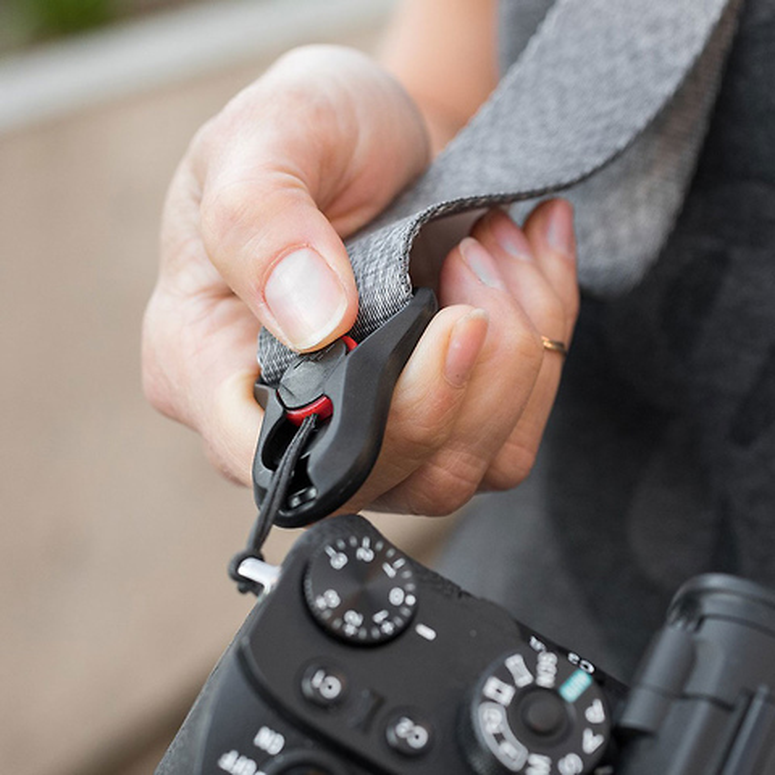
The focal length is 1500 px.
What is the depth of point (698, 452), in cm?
31.9
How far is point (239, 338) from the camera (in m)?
0.283
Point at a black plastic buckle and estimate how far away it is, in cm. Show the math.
Position in the image: (338, 412)
Edges: (275, 522), (420, 288)
Size in the image = sqrt((420 - 275)^2 + (522 - 288)^2) = 275 px
Real size: about 4.2 cm
Distance from the camera = focal length * real size / size in the image = 1500 * 4.2 / 275 = 22.9 cm
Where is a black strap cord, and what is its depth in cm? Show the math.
Position in the image: (272, 504)
Edges: (238, 586), (310, 415)
Size in the image = sqrt((310 - 238)^2 + (586 - 415)^2) = 186 px
Real size: about 2.8 cm
Distance from the camera = focal length * real size / size in the image = 1500 * 2.8 / 186 = 22.6 cm
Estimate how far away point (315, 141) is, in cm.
28.2
